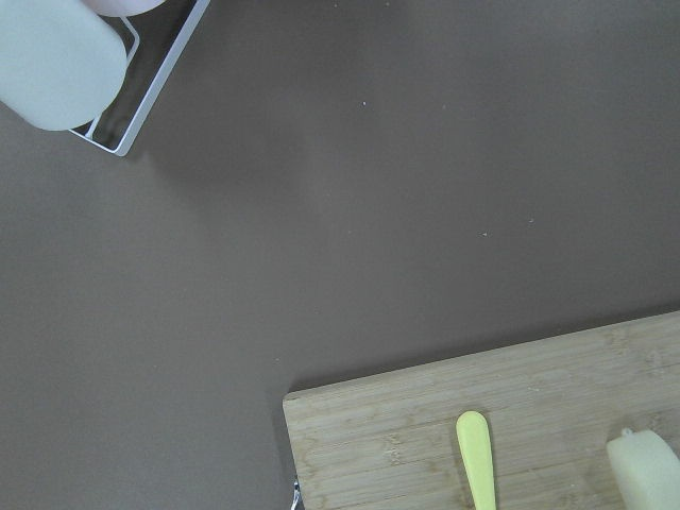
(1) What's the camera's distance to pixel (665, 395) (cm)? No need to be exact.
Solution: Around 35 cm.
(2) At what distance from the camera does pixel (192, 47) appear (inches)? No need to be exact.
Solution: Around 15 in.
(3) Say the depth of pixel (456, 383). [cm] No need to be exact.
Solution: Around 35 cm.
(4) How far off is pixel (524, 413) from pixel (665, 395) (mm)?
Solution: Around 101 mm.
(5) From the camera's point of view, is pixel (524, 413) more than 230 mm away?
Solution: Yep.
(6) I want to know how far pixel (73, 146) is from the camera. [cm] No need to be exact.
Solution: Around 38 cm.
